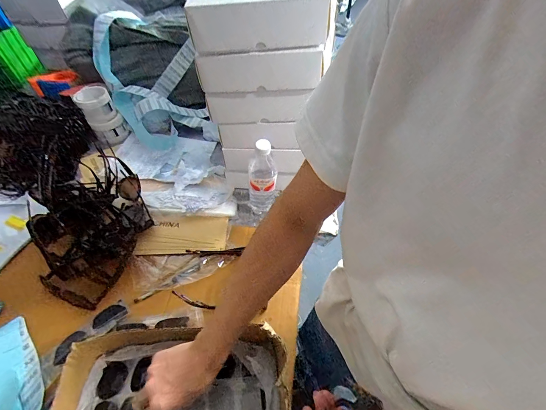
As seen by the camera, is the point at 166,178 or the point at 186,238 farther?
the point at 166,178

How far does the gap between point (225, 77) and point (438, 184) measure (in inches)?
17.46

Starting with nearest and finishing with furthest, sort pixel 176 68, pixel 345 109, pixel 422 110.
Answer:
pixel 422 110 < pixel 345 109 < pixel 176 68

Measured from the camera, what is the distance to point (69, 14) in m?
0.92

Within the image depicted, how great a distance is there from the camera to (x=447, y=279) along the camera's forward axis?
25.3cm

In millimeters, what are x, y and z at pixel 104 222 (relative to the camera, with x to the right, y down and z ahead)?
(-386, 39, 659)

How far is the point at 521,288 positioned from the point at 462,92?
144 mm

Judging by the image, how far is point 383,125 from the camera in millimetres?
240

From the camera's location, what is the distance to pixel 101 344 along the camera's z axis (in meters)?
0.46

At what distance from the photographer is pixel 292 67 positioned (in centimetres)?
52.3

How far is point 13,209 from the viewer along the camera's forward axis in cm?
70.9

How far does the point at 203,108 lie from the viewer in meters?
0.98

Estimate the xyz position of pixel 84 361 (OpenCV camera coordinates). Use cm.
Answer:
(-29.0, 24.1, 44.4)

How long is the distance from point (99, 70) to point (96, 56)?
0.176 feet

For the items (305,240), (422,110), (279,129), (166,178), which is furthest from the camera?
(166,178)

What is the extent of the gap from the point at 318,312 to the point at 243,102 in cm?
42.7

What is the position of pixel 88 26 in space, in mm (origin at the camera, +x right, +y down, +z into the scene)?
(-597, -577, 932)

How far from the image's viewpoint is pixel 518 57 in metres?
0.17

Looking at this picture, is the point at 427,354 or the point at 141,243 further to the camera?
the point at 141,243

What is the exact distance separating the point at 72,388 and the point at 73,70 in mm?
974

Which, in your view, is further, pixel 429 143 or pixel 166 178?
pixel 166 178

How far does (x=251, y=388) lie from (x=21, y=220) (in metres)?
0.66

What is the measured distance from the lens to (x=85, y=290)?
58.0cm
